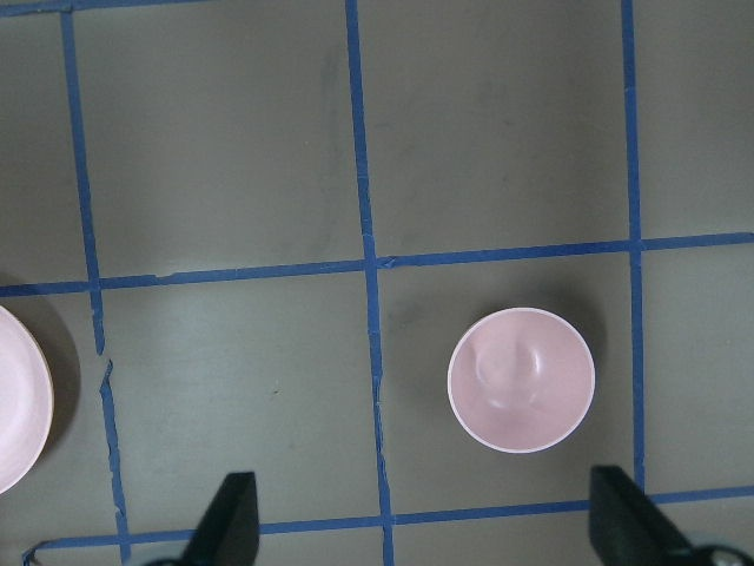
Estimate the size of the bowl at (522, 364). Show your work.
Real size ≈ 11.6 cm
Edges: (448, 380), (594, 380)
Size in the image = 594 - 448 = 146 px
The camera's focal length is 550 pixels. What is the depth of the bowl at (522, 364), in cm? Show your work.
Depth = focal length × real size / size in the image = 550 × 11.6 / 146 = 43.7 cm
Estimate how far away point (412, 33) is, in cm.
45.8
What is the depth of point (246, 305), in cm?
48.0
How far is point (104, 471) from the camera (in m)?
0.49
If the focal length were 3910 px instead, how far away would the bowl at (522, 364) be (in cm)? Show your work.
Depth = focal length × real size / size in the image = 3910 × 11.6 / 146 = 310.7 cm
